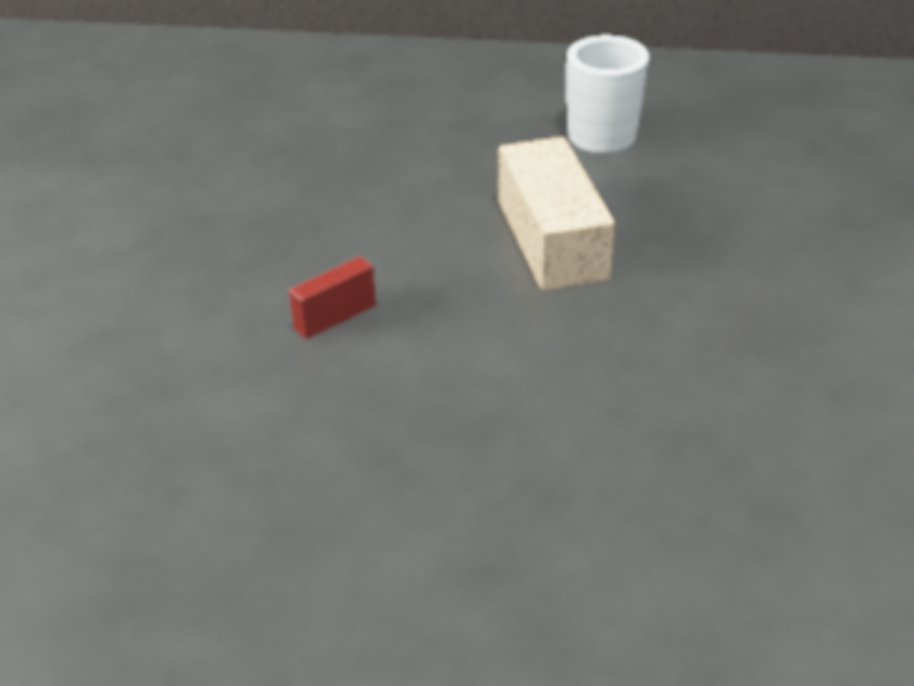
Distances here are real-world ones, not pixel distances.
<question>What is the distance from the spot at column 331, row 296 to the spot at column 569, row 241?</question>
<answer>0.14 metres</answer>
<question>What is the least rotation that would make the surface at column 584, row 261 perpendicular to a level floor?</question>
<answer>0 deg</answer>
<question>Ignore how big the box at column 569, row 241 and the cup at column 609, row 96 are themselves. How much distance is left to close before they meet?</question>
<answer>0.06 metres</answer>
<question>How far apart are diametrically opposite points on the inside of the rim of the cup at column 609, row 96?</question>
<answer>0.04 metres</answer>
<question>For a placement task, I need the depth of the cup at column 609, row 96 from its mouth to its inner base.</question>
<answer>0.06 metres</answer>
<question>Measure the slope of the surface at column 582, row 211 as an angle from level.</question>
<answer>1 deg</answer>
